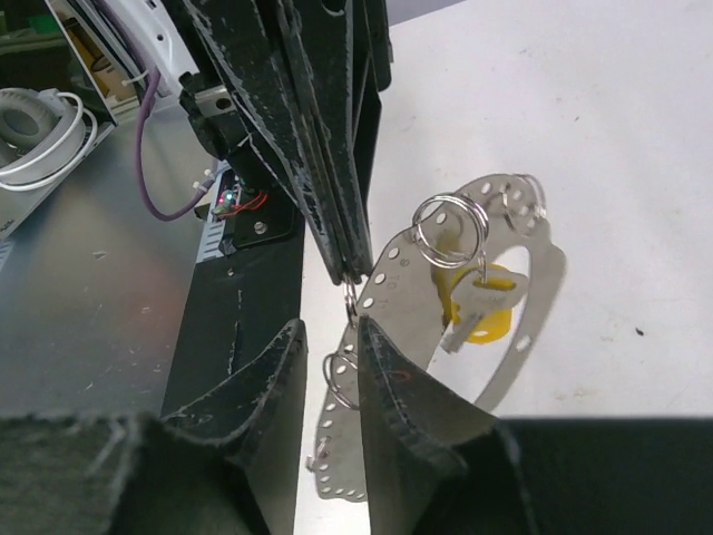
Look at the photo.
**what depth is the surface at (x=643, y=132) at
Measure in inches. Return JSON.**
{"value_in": 16.4}

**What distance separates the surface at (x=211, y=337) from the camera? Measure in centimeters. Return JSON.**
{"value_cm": 43.9}

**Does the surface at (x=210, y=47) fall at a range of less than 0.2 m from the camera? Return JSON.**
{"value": true}

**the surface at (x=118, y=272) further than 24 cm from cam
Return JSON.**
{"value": true}

